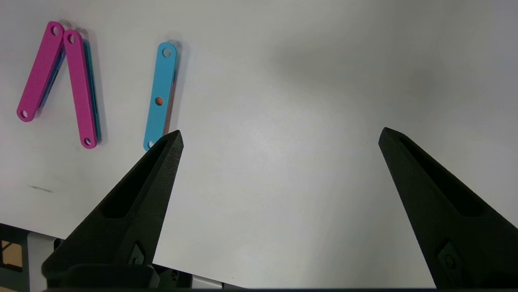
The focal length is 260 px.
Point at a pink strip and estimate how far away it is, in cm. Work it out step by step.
Position in the image: (51, 44)
Edges: (32, 68), (50, 75)
Size in the image = √((50 − 32)² + (75 − 68)²) = 19 px
Physical size ≈ 2.2 cm
Distance = focal length × physical size / size in the image = 260 × 2.2 / 19 = 30.1 cm
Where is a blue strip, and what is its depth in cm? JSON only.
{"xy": [166, 62], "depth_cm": 26.3}
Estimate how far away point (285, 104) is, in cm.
26.7
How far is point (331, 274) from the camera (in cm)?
31.0
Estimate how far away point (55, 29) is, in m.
0.28
